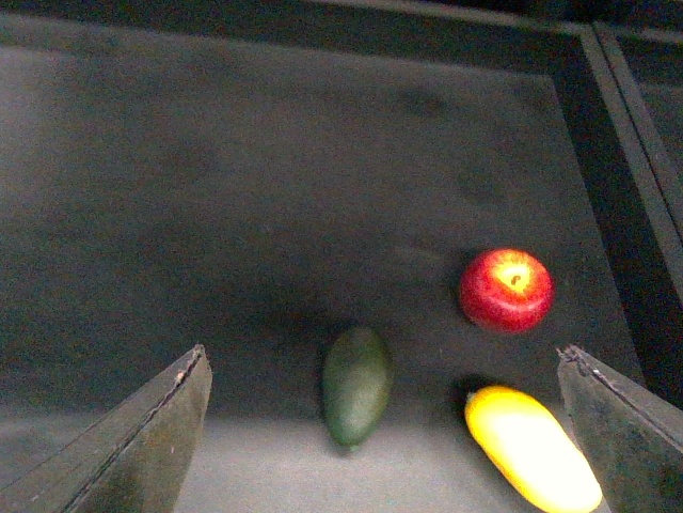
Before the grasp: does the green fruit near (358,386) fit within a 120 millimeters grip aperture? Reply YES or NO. YES
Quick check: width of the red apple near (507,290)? About 79 millimeters
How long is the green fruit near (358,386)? About 96 millimeters
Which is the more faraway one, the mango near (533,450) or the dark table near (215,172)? The dark table
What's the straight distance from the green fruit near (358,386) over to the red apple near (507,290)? About 151 millimeters
